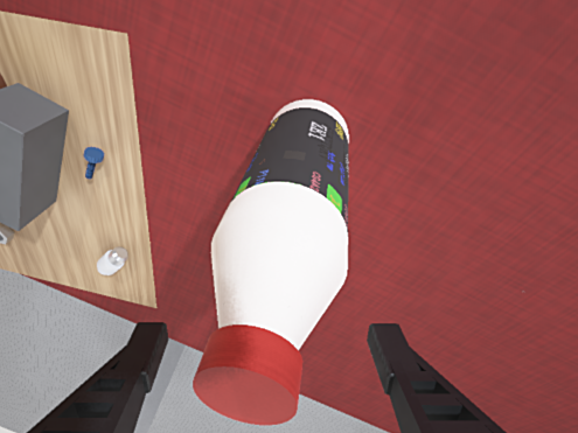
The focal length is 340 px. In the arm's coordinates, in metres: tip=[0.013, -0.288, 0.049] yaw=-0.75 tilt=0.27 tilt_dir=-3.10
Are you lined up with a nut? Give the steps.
Nut: at (1, 232)
Where the gripper would land: (286, 247)
Gap right in the picture ≈ -0.301 m
Gap up in the picture ≈ -0.118 m, ignoring height (the point only appears above the landing spot because of the viewpoint)
Picture right, in the arm's axes = (cos(yaw), sin(yaw)) = (cos(-0.75), sin(-0.75)) = (0.732, -0.682)
Picture up, in the arm's axes = (-sin(yaw), cos(yaw)) = (0.682, 0.732)
Move = gap right × picture right + gap up × picture up = -0.301 × (0.732, -0.682) + (-0.118) × (0.682, 0.732) = (-0.301, 0.119) m
Target = tip + move = (0.013, -0.288) + (-0.301, 0.119) = (-0.288, -0.169) m
Distance to move = √((-0.301)² + 0.119²) = 0.324 m
Lined up (within 0.02 m)? 0.324 ≥ 0.02, so no
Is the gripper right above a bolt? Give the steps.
Bolt: at (93, 158)
Where the gripper would land: (286, 247)
Gap right in the picture ≈ -0.163 m
Gap up in the picture ≈ -0.018 m, ignoring height (the point only appears above the landing spot because of the viewpoint)
Picture right, in the arm's axes = (cos(yaw), sin(yaw)) = (cos(-0.75), sin(-0.75)) = (0.732, -0.682)
Picture up, in the arm's axes = (-sin(yaw), cos(yaw)) = (0.682, 0.732)
Move = gap right × picture right + gap up × picture up = -0.163 × (0.732, -0.682) + (-0.018) × (0.682, 0.732) = (-0.132, 0.098) m
Target = tip + move = (0.013, -0.288) + (-0.132, 0.098) = (-0.119, -0.190) m
Distance to move = √((-0.132)² + 0.098²) = 0.164 m
Lined up (within 0.02 m)? 0.164 ≥ 0.02, so no
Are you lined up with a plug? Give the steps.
Plug: at (112, 260)
Where the gripper would land: (286, 247)
Gap right in the picture ≈ -0.175 m
Gap up in the picture ≈ -0.125 m
Picture right, in the arm's axes = (cos(yaw), sin(yaw)) = (cos(-0.75), sin(-0.75)) = (0.732, -0.682)
Picture up, in the arm's axes = (-sin(yaw), cos(yaw)) = (0.682, 0.732)
Move = gap right × picture right + gap up × picture up = -0.175 × (0.732, -0.682) + (-0.125) × (0.682, 0.732) = (-0.213, 0.028) m
Target = tip + move = (0.013, -0.288) + (-0.213, 0.028) = (-0.200, -0.260) m
Distance to move = √((-0.213)² + 0.028²) = 0.215 m
Lined up (within 0.02 m)? 0.215 ≥ 0.02, so no
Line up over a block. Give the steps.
Block: at (14, 153)
Where the gripper would land: (286, 247)
Gap right in the picture ≈ -0.197 m
Gap up in the picture ≈ -0.002 m
Picture right, in the arm's axes = (cos(yaw), sin(yaw)) = (cos(-0.75), sin(-0.75)) = (0.732, -0.682)
Picture up, in the arm's axes = (-sin(yaw), cos(yaw)) = (0.682, 0.732)
Move = gap right × picture right + gap up × picture up = -0.197 × (0.732, -0.682) + (-0.002) × (0.682, 0.732) = (-0.146, 0.133) m
Target = tip + move = (0.013, -0.288) + (-0.146, 0.133) = (-0.133, -0.155) m
Distance to move = √((-0.146)² + 0.133²) = 0.197 m
Lined up already (within 0.02 m)? 0.197 ≥ 0.02, so no
